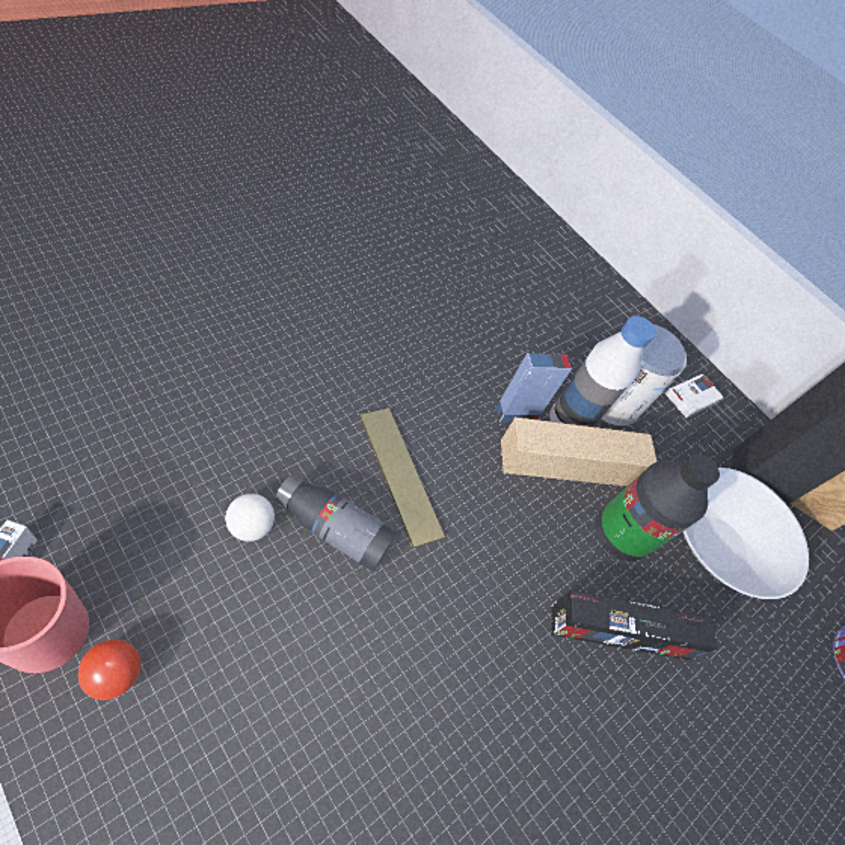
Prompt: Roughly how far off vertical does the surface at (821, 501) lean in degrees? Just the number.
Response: 0

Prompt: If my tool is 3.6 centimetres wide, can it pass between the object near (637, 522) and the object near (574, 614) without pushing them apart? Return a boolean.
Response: true

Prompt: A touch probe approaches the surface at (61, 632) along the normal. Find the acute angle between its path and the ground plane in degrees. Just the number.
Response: 1

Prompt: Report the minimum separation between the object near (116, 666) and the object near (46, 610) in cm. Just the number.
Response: 1.4

